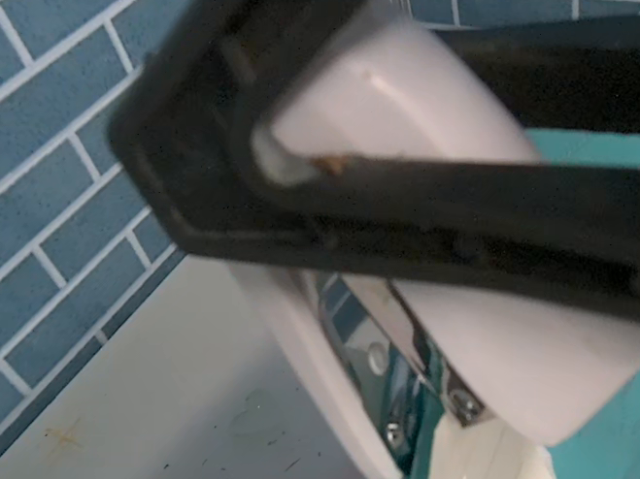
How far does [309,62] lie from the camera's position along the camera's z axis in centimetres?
6.1

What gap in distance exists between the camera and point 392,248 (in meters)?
0.065

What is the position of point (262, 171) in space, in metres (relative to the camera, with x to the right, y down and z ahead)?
(-0.005, -0.006, 0.067)

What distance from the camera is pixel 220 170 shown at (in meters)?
0.070

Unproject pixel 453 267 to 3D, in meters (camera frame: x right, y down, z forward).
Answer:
(0.013, 0.003, 0.062)

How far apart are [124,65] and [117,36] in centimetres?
1.9

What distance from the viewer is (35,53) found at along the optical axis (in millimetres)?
456

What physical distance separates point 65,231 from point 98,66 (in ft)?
0.362

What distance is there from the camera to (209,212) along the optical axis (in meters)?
0.072

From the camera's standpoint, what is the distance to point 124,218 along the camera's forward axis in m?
0.534

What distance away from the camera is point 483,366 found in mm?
74

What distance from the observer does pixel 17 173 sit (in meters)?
0.458

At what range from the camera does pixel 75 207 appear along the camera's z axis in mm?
496

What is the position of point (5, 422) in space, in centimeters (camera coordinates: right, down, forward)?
(-21.8, 12.4, 47.9)
